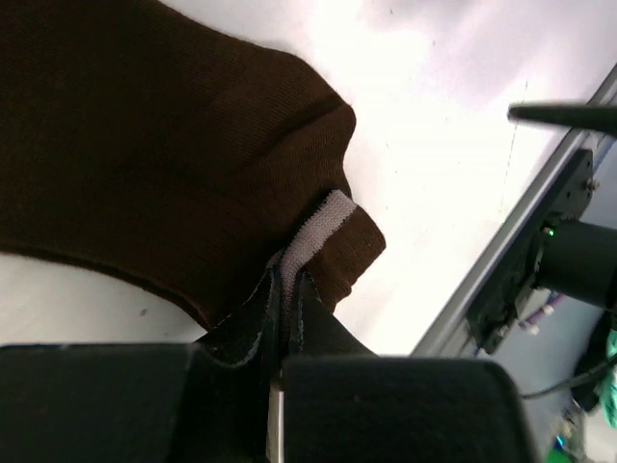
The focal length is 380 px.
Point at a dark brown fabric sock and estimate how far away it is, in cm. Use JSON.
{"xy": [170, 147], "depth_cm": 12.0}
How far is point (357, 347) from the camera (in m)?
0.076
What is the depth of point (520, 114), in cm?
10.8
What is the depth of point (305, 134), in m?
0.142
